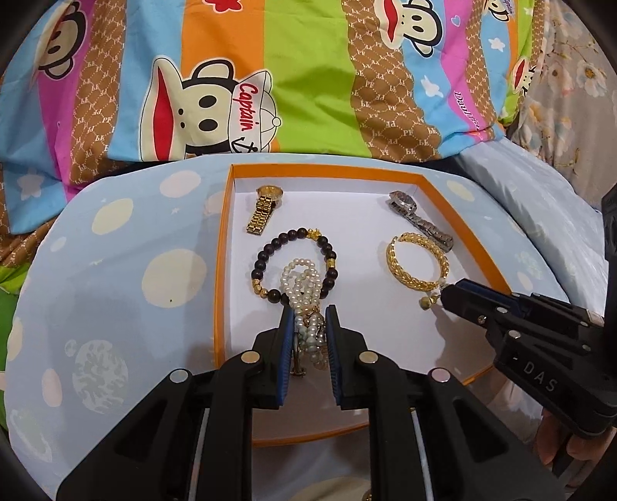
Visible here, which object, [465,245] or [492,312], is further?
[465,245]

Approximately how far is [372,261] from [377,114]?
293 mm

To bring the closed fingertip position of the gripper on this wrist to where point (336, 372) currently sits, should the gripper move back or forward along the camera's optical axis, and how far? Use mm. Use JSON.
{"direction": "back", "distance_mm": 56}

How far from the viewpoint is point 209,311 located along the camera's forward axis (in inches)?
5.26

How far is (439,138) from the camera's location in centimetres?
33.0

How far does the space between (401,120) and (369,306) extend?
330 mm

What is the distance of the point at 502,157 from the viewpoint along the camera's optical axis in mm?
382

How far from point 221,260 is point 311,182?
0.411 feet

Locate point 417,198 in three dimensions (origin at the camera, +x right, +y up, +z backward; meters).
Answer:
(0.123, 0.059, -0.242)

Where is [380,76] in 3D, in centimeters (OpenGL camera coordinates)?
(12.6, 30.5, -31.8)

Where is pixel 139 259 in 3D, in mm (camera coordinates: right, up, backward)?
(-129, -7, -148)

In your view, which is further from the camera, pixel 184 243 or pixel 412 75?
pixel 412 75

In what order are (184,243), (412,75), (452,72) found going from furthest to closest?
(452,72), (412,75), (184,243)

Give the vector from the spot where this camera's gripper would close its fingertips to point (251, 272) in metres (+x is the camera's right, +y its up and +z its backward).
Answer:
(-0.038, 0.020, -0.026)

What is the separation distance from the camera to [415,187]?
0.794 ft

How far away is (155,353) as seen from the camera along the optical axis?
0.356ft

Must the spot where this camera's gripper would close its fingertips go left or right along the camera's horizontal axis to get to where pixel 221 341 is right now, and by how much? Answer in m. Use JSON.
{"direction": "left", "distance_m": 0.041}

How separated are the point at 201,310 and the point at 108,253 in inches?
4.22

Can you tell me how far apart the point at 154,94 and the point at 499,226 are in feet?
1.709

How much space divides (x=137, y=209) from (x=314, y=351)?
0.665 ft

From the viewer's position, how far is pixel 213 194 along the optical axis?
0.677ft

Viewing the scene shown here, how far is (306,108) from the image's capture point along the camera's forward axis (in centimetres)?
32.5

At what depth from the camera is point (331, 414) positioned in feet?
0.337

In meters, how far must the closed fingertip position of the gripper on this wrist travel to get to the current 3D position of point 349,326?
0.030

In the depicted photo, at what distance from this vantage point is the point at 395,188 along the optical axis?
0.240m

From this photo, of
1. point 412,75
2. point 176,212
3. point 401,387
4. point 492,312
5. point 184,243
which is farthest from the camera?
point 412,75

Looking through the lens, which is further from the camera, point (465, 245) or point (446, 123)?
point (446, 123)
